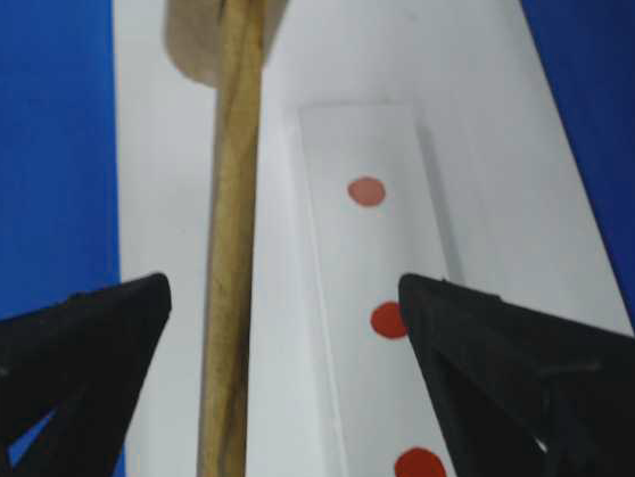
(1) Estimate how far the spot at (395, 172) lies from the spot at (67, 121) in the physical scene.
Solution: approx. 16.3 centimeters
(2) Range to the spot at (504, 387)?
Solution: approx. 10.0 centimeters
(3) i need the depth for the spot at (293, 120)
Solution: approx. 37.1 centimeters
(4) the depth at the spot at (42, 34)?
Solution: approx. 38.7 centimeters
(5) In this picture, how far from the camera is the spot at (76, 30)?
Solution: approx. 39.0 centimeters
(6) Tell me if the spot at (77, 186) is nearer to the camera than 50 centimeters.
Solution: yep
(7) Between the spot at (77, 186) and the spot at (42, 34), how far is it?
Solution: approx. 9.7 centimeters
